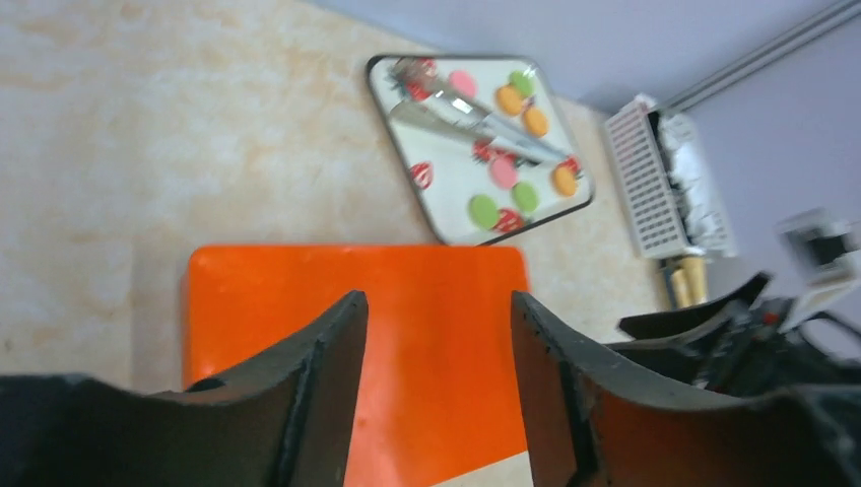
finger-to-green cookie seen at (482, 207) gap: 42.7 cm.
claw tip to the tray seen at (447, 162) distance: 42.9 cm.
